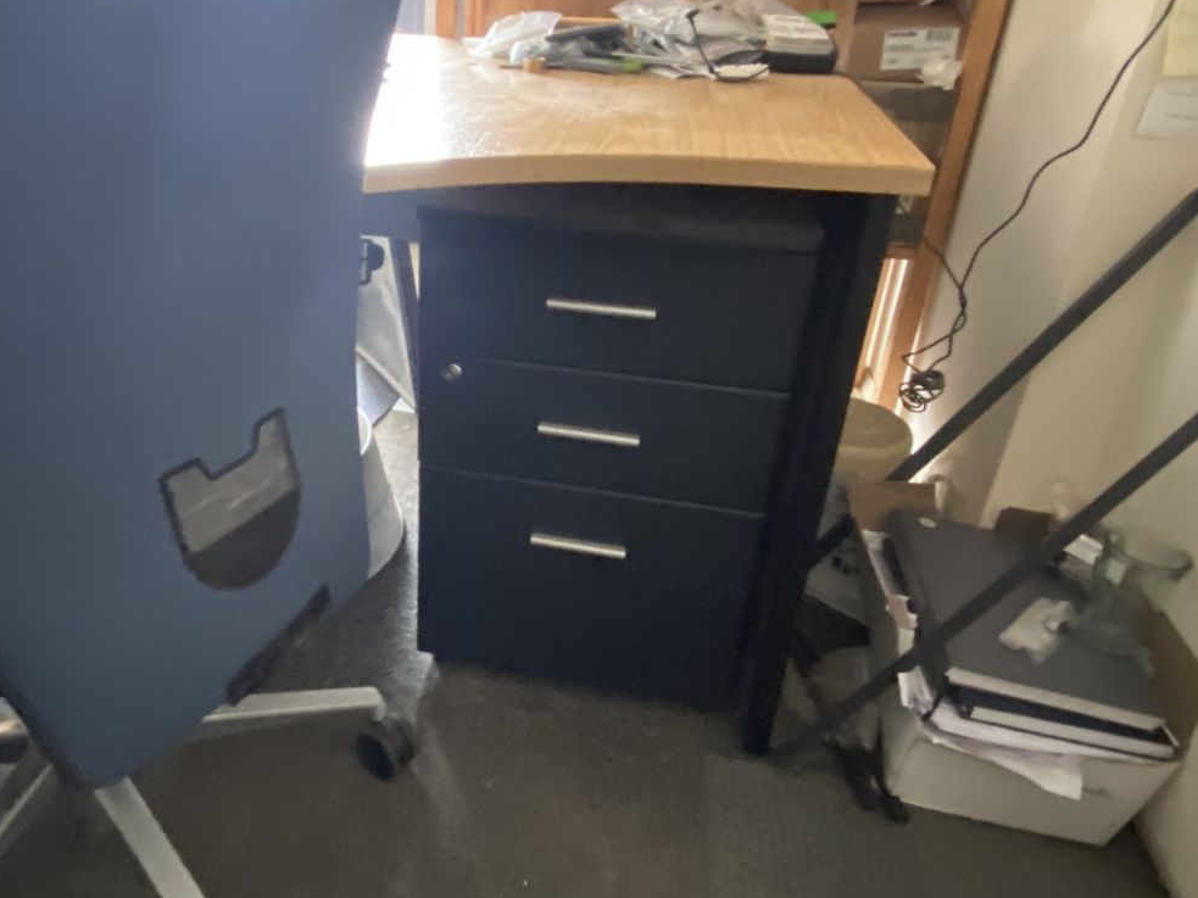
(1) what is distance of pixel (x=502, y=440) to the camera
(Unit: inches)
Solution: 55.5in
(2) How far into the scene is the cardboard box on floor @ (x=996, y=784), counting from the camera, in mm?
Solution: 1374mm
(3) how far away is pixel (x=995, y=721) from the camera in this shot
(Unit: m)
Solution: 1.318m
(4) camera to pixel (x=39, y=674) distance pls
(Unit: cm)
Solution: 88.2cm
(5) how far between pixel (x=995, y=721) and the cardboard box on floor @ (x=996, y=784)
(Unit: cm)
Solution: 10.7cm
